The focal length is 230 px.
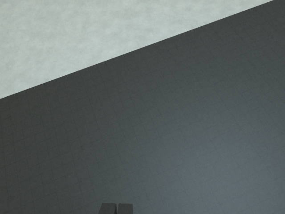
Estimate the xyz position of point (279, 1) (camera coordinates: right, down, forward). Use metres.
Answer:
(0.160, -0.122, 0.266)

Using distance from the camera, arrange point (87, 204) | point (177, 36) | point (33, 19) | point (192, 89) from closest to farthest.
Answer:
point (87, 204) → point (192, 89) → point (177, 36) → point (33, 19)

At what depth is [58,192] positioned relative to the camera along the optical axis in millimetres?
185

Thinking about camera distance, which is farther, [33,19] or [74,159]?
[33,19]

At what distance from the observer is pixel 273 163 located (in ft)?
0.60

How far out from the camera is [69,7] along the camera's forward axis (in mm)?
1391

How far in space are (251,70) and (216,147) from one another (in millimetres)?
90

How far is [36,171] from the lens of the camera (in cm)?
19.5

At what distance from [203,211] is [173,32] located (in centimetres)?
116.2

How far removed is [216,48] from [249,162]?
0.12m

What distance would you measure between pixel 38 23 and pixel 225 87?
1404 millimetres

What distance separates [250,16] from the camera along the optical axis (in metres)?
0.26

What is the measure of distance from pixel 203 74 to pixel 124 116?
0.09 metres

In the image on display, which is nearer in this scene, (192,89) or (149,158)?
(149,158)

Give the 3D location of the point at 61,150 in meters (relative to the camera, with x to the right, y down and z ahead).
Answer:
(-0.072, 0.039, 0.202)

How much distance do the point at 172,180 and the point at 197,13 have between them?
50.05 inches

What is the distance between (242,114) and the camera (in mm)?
204

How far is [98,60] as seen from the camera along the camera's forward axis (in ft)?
3.85

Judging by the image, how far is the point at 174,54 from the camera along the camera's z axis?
24.2 cm

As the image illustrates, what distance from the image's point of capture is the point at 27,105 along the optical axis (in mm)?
227

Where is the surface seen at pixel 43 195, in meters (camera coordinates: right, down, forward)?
(-0.080, 0.072, 0.185)

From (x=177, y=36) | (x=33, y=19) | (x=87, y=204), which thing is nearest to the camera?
(x=87, y=204)

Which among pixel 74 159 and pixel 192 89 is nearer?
pixel 74 159
